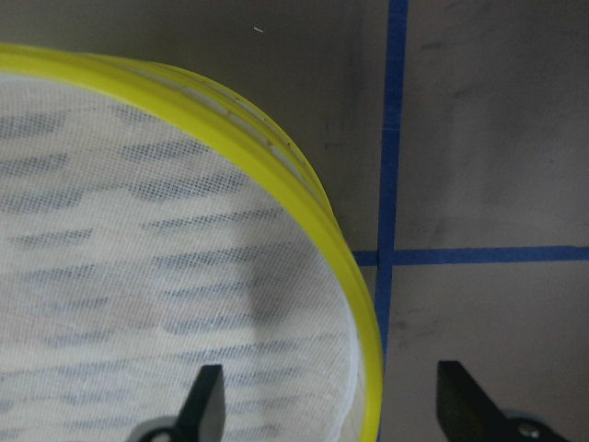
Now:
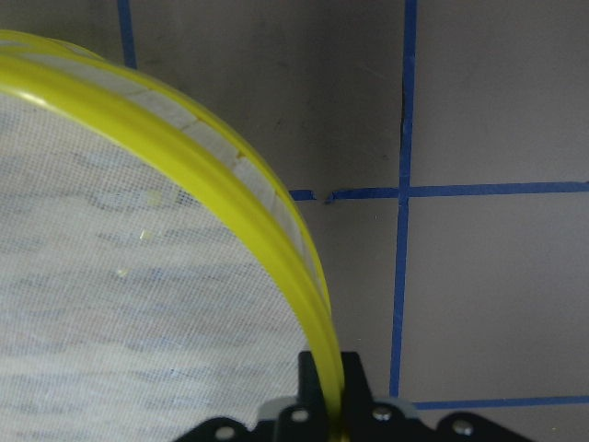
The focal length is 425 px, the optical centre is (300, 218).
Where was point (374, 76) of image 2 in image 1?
out of view
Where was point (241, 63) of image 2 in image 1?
[569, 51]
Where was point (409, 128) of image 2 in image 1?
out of view
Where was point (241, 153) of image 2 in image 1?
moved
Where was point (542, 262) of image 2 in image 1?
out of view
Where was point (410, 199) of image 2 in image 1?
out of view
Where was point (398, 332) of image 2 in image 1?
out of view
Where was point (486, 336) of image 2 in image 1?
out of view
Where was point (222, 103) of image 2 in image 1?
[526, 114]
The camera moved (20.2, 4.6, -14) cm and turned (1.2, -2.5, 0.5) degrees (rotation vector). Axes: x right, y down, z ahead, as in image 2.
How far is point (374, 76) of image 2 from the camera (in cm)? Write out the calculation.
Match in image 1: out of view, so can't triangulate
Depth ≈ 36.5 cm
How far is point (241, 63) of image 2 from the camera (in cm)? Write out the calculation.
Match in image 1: (569, 51)
Lens distortion: small
With the camera's turn undone = (569, 51) rotated by (-1.2, 2.5, -0.5) degrees = (592, 54)
Disparity in x = 592 − 241 = 351 px
Pixels from centre = 592 − 300 = 292 px
Depth = (focal length × move right − pixels from centre × move ahead) / disparity = (425 × 20.2 − 292 × (-14)) / 351 = (8585 − (-4088)) / 351 = 12673 / 351 = 36.1 cm
